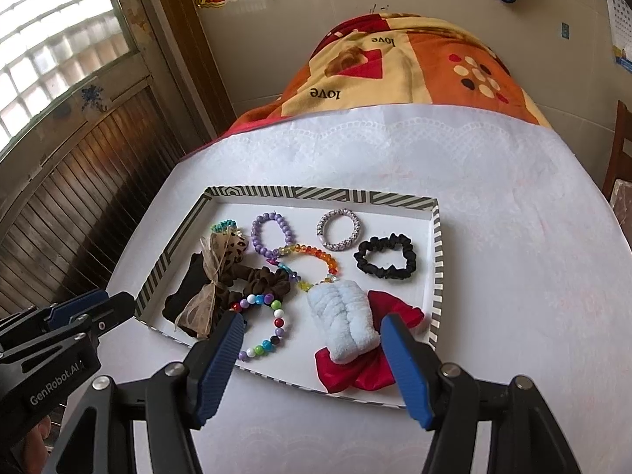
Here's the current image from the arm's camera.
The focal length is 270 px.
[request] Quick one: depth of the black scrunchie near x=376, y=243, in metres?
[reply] 0.291 m
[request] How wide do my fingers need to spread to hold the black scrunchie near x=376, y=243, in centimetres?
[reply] 6.8 cm
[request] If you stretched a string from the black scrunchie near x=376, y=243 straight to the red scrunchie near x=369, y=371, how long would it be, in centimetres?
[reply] 14.3 cm
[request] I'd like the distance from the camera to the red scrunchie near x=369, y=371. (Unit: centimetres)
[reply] 19.6 cm
